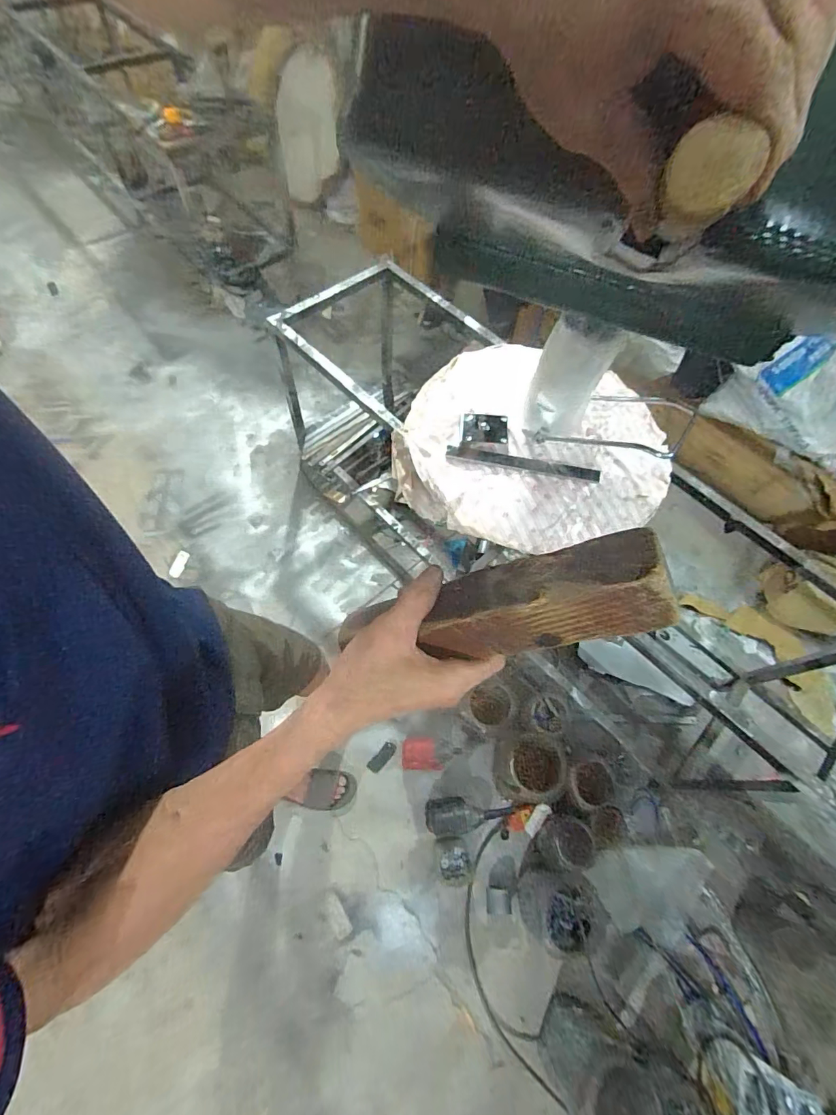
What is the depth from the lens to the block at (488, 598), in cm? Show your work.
Edge pixels: (340, 648), (667, 568)
Real size across the line of sight ≈ 22.9 cm
Size in the image = √((667 − 340)² + (648 − 568)²) = 337 px
Focal length ≈ 450 px
Depth = focal length × real size / size in the image = 450 × 22.9 / 337 = 30.6 cm
